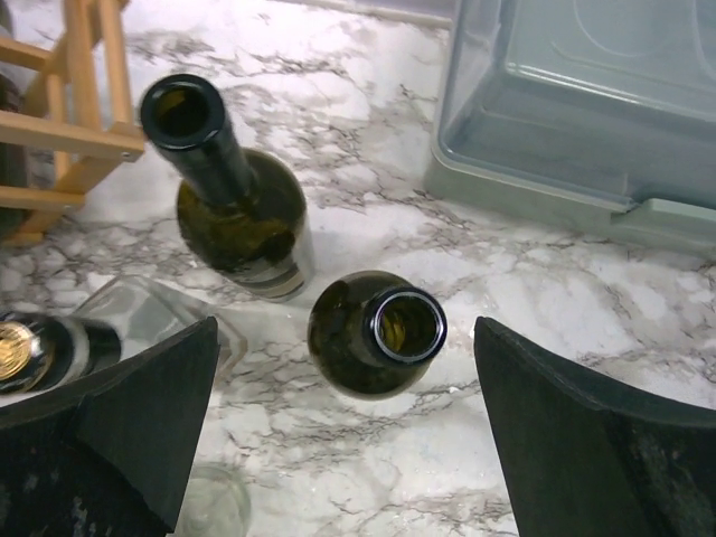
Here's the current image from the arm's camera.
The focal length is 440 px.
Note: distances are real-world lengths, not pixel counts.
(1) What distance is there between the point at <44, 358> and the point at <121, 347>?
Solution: about 5.4 cm
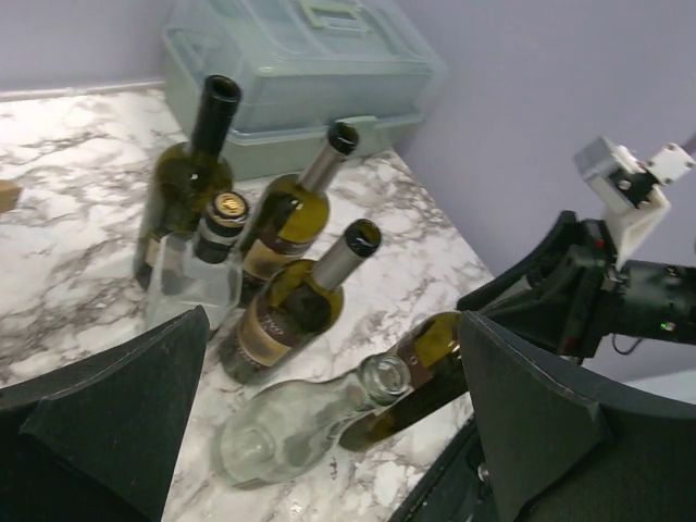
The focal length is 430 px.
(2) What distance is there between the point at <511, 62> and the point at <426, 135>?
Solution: about 21.7 cm
